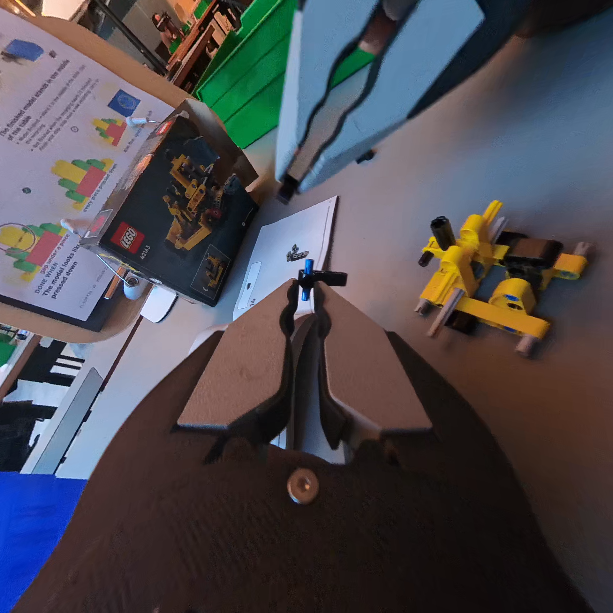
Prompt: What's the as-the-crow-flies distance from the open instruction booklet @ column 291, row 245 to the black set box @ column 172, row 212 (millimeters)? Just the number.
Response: 116

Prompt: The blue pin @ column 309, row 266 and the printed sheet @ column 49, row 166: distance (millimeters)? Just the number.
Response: 325

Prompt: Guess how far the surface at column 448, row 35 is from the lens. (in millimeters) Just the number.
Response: 106

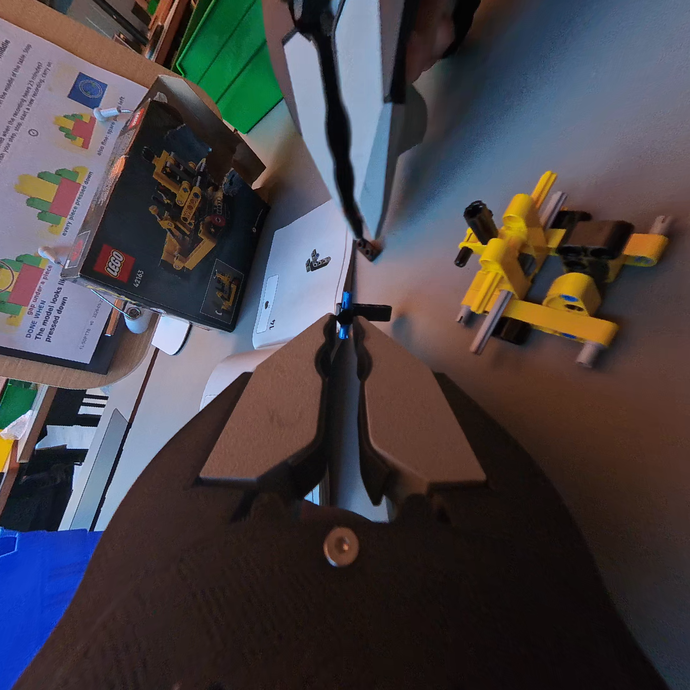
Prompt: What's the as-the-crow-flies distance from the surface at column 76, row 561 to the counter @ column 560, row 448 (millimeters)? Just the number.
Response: 319

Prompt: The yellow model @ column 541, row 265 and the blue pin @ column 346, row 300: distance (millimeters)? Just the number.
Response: 86

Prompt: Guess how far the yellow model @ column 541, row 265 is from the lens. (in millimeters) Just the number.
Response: 122

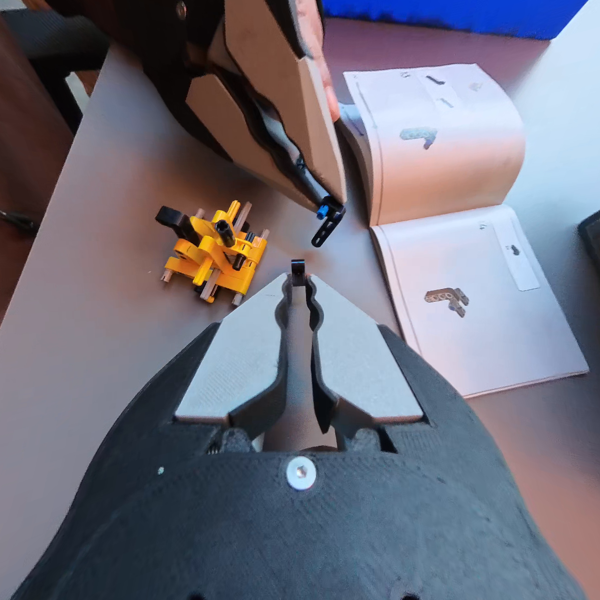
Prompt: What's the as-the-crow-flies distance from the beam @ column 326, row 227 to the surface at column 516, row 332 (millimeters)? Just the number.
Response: 135

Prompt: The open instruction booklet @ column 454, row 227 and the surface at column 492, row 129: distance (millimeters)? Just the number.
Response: 61

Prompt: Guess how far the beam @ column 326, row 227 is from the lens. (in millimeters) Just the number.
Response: 152

